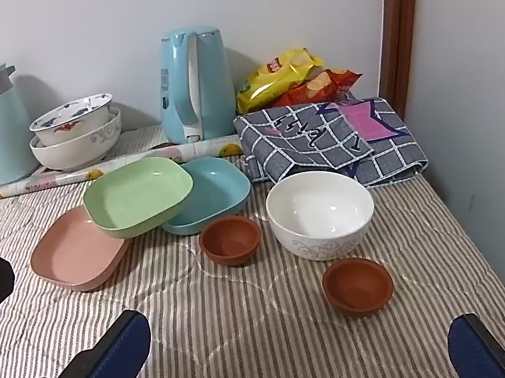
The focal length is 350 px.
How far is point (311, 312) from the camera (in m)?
0.35
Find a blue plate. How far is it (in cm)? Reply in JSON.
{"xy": [221, 187], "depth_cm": 50.3}
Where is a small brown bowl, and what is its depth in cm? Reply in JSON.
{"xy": [357, 287], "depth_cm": 36.0}
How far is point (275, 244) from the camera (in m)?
0.43
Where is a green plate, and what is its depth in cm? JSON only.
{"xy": [132, 199], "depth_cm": 44.4}
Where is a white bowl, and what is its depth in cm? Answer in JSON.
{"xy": [319, 212], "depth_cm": 43.7}
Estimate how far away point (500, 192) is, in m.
0.51
